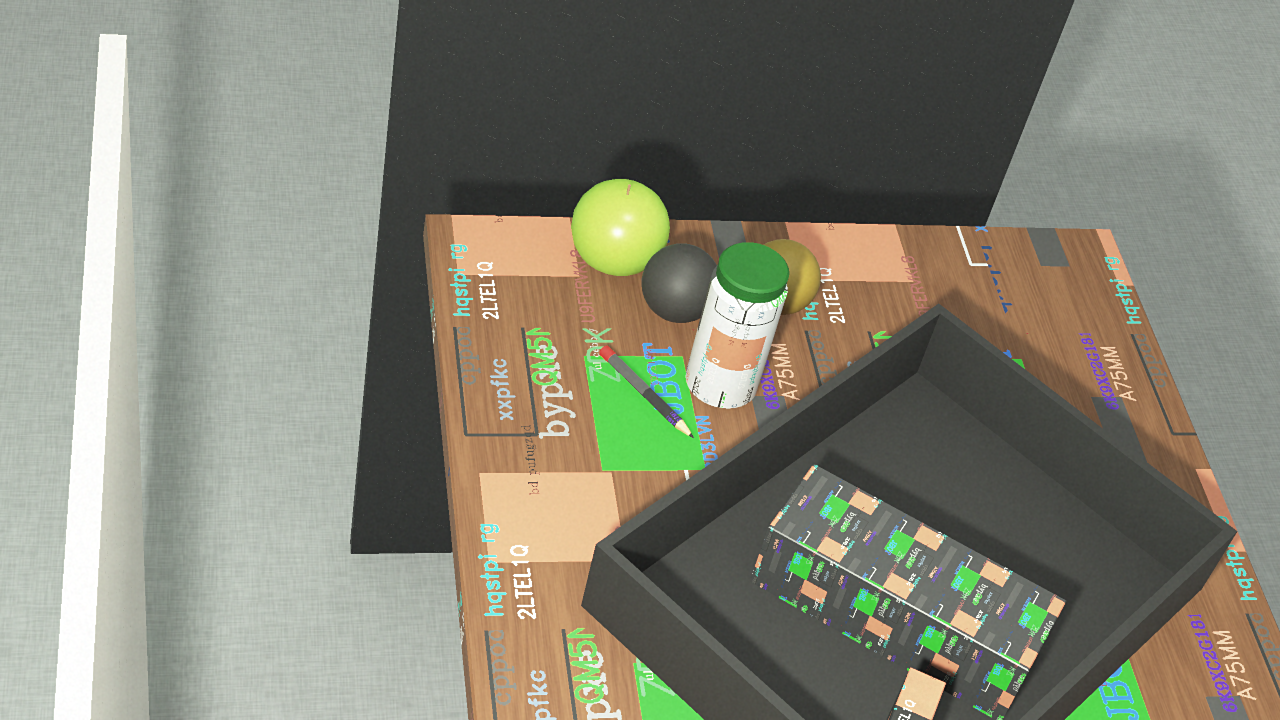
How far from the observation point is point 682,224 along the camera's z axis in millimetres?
1760

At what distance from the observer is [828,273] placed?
5.733 ft

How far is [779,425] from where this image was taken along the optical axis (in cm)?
151.3

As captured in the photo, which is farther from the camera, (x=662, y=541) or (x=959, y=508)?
(x=959, y=508)

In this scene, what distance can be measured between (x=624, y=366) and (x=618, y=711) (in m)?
0.33

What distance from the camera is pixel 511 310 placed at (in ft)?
5.43

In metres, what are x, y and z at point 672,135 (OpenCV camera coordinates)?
(0.033, -0.228, 2.017)

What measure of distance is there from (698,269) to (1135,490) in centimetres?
39.2

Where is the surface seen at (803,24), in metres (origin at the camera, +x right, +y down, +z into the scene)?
(0.159, -0.327, 1.933)

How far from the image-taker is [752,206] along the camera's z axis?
210.9 centimetres

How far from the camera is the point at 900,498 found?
1578mm

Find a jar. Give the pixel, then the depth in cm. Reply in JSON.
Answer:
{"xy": [737, 325], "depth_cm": 154.0}

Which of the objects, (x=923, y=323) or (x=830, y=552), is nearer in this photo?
(x=830, y=552)

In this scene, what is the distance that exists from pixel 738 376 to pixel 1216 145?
1.98m

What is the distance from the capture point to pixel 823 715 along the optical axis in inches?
56.15

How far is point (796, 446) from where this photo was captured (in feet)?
5.14

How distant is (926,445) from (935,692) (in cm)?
30.2

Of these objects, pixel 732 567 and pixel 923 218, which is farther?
pixel 923 218

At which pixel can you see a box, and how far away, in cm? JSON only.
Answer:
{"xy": [906, 590], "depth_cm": 142.8}
